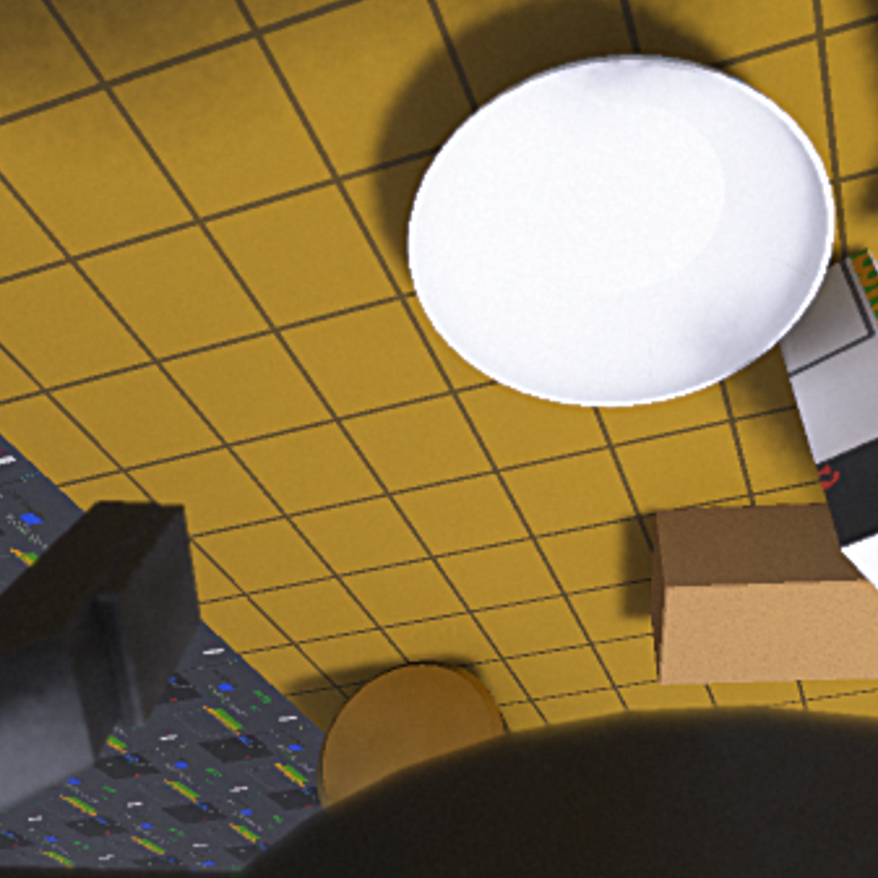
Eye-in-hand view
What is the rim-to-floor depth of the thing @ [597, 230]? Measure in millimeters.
22

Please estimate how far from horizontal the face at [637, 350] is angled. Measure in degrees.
46

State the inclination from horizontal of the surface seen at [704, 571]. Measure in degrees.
89

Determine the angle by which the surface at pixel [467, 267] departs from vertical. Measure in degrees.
47

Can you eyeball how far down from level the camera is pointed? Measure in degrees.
42

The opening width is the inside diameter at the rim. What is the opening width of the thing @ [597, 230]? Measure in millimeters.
91

